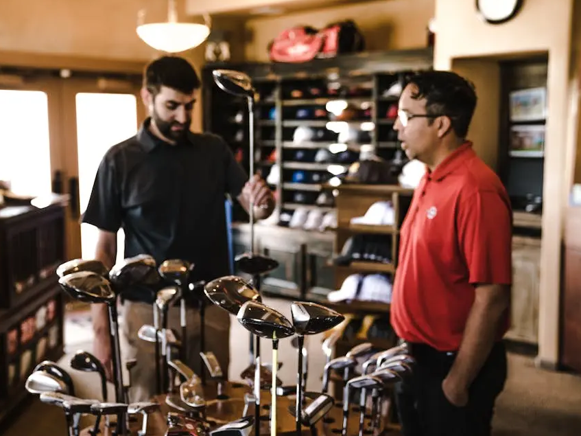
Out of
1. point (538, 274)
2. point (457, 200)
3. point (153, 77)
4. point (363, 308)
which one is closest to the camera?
point (457, 200)

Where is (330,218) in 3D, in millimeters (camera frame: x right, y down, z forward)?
(411, 7, 6602)

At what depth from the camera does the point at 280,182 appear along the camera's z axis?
733cm

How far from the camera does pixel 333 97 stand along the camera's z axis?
277 inches

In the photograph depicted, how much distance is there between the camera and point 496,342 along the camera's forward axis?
7.17 feet

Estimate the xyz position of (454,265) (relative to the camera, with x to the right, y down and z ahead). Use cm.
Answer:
(52, 15, 207)

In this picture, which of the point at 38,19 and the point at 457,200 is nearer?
the point at 457,200

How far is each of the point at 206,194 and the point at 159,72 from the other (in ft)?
1.63

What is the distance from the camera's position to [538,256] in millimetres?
4966

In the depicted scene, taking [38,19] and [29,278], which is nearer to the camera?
[29,278]

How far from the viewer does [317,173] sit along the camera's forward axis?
7.21 meters

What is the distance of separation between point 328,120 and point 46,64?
9.55ft

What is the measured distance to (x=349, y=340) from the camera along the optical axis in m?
3.77

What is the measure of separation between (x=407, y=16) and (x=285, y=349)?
3.64m

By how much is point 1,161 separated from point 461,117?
5311 millimetres

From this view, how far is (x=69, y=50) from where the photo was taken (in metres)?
6.40

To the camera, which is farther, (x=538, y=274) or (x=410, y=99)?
(x=538, y=274)

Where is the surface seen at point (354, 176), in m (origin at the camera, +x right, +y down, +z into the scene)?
(0.39, -0.25, 3.95)

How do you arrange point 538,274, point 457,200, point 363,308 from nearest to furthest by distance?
point 457,200 → point 363,308 → point 538,274

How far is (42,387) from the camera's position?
63.8 inches

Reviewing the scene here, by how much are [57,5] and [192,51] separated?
5.09 feet

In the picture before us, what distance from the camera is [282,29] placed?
768 centimetres

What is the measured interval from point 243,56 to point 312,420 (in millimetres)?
6948
